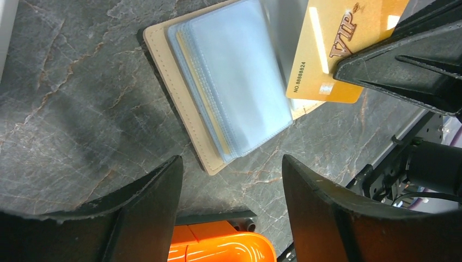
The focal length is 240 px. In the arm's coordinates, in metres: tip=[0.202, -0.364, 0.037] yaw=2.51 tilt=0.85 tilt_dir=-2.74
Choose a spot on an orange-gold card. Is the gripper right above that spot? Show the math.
Orange-gold card: pixel (347, 24)
Going straight down, the gripper lands at: (219, 154)
Offset right in the image ~ 0.059 m
Offset up in the image ~ 0.082 m
Image right, in the arm's axes = (cos(yaw), sin(yaw)) = (cos(2.51), sin(2.51)) = (-0.807, 0.590)
Image up, in the arm's axes = (-sin(yaw), cos(yaw)) = (-0.590, -0.807)
Move = offset right * image right + offset up * image up = 0.059 * (-0.807, 0.590) + 0.082 * (-0.590, -0.807) = (-0.096, -0.031) m
New position = tip + move = (0.202, -0.364) + (-0.096, -0.031) = (0.106, -0.395) m
Length of the move = sqrt((-0.096)**2 + (-0.031)**2) = 0.101 m
Lined up (within 0.02 m)? 0.101 >= 0.02, so no
